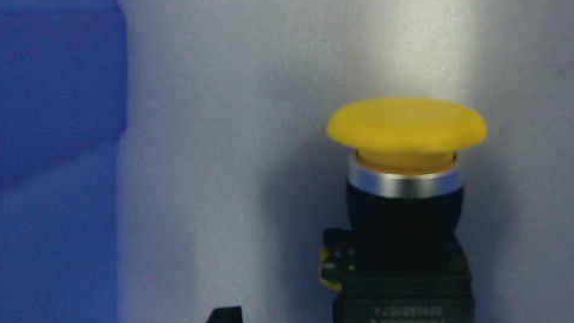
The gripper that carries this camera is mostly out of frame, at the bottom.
The distance separating the yellow button seen at (405,225) from the fingertips is 4.1 cm.
